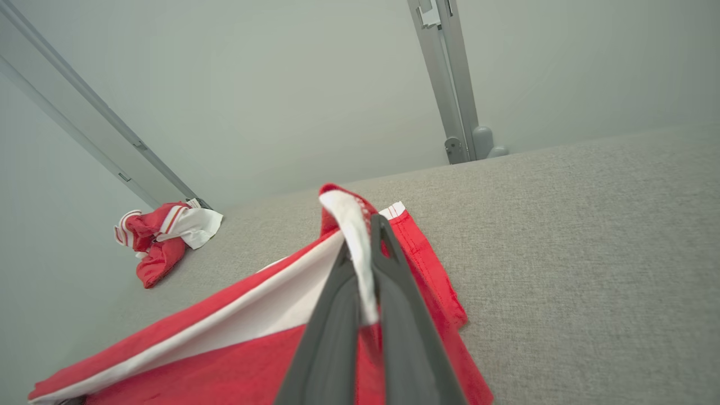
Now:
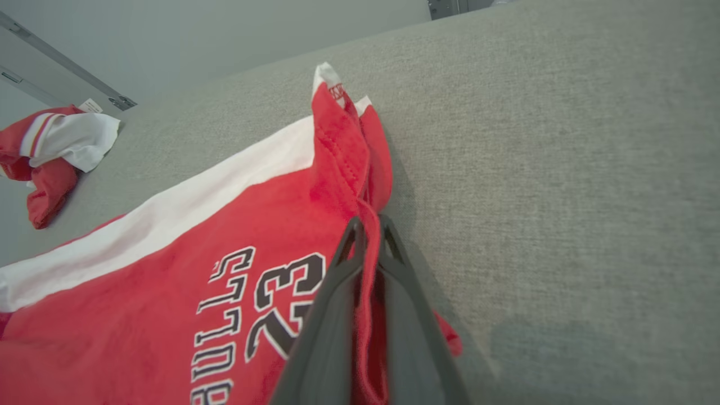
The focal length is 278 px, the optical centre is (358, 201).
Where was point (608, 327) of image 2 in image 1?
[551, 322]
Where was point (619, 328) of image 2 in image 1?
[556, 322]
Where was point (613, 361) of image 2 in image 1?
[555, 339]
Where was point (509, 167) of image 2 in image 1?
[496, 246]
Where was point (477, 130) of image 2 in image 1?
[478, 227]
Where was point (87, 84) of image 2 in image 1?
[176, 187]
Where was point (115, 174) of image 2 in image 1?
[222, 251]
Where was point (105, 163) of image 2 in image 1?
[211, 244]
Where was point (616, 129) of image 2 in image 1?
[551, 227]
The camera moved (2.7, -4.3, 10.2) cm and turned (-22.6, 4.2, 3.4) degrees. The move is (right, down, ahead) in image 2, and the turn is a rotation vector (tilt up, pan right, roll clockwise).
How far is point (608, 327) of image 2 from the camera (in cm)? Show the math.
Match in image 1: (551, 322)
Lens distortion: too large to triangulate
Depth ≈ 8.4 cm
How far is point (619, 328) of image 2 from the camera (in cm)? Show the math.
Match in image 1: (556, 322)
Lens distortion: too large to triangulate
Depth ≈ 8.3 cm
